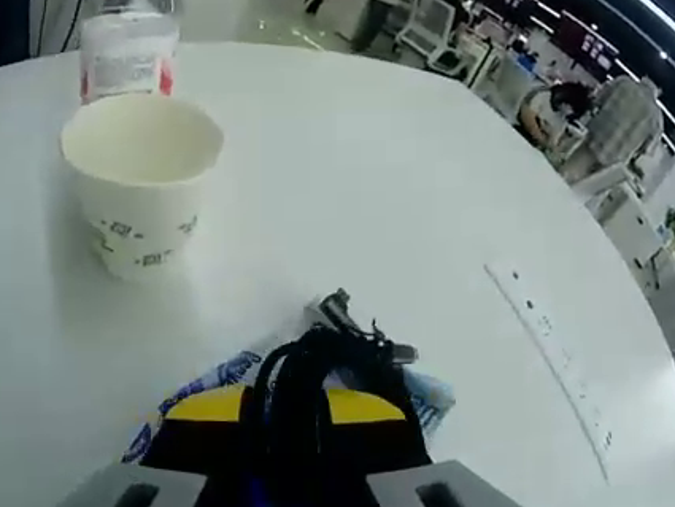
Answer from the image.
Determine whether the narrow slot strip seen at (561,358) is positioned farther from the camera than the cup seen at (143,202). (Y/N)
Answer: Y.
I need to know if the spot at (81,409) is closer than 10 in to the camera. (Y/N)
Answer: Y.
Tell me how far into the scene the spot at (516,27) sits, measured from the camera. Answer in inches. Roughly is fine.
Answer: Approximately 89 in.
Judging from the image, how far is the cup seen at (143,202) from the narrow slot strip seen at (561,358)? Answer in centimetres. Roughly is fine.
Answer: I get 36 cm.
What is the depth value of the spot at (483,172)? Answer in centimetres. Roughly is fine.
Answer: Roughly 44 cm from the viewpoint.
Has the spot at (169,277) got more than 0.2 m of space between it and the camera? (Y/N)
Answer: N.
